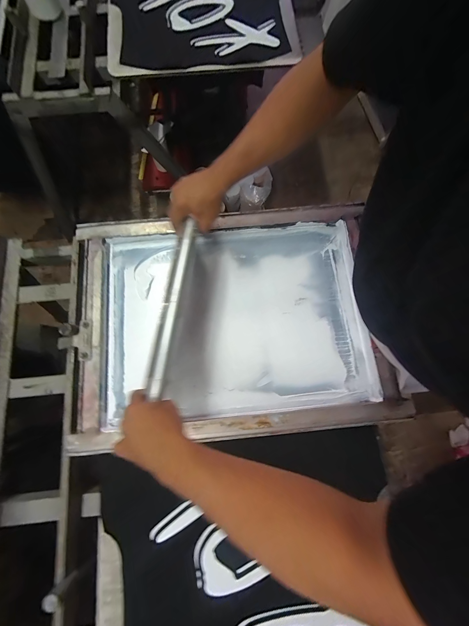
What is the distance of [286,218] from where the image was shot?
1.760ft

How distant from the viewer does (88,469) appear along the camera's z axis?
22.74 inches

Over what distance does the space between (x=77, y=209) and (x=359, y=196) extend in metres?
2.058

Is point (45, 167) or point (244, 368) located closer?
point (244, 368)

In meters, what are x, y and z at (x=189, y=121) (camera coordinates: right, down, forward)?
(-0.245, -1.037, 1.249)

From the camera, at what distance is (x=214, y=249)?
0.544 m

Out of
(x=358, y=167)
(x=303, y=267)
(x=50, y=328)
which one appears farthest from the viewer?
(x=358, y=167)

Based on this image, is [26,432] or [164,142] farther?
[164,142]

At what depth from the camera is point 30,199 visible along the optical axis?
1404mm

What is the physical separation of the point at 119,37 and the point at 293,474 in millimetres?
1181

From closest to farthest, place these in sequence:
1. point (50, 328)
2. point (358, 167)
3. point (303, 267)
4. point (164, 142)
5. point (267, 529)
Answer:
point (267, 529) → point (303, 267) → point (50, 328) → point (164, 142) → point (358, 167)

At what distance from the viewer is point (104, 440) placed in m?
0.440

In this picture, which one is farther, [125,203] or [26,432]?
[125,203]

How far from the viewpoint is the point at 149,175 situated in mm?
1276

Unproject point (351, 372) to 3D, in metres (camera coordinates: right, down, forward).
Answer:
(0.249, 0.126, 0.490)

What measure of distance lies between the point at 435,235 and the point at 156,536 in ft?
2.374

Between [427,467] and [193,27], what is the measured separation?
201.4 centimetres

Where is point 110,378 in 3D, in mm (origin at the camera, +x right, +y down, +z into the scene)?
(-261, 138, 483)

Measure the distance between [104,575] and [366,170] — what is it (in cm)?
229.8

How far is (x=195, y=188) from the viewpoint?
0.371 meters

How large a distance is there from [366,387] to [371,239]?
302mm

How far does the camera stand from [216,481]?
232mm

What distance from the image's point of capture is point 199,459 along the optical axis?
0.252m
